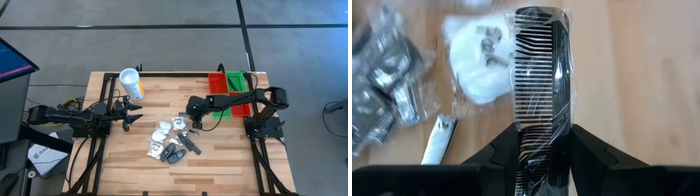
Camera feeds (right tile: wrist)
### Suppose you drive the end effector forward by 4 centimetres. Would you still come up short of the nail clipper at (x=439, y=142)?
No

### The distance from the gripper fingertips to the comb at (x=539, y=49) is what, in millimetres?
48

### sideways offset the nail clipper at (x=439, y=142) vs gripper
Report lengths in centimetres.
8.0 to the left

